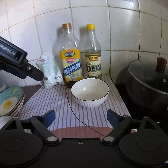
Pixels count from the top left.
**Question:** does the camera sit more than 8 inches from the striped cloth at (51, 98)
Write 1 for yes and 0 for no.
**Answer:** 1

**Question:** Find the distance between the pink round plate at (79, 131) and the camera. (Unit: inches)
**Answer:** It's about 9.6 inches away.

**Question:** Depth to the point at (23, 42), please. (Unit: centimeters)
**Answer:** Close to 35.4 centimeters.

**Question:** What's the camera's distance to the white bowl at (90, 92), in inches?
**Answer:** Roughly 14.1 inches.

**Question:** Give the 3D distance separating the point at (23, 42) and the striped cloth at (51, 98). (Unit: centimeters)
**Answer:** approx 29.2 centimeters

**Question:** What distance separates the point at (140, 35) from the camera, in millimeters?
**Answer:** Depth: 361 millimeters.

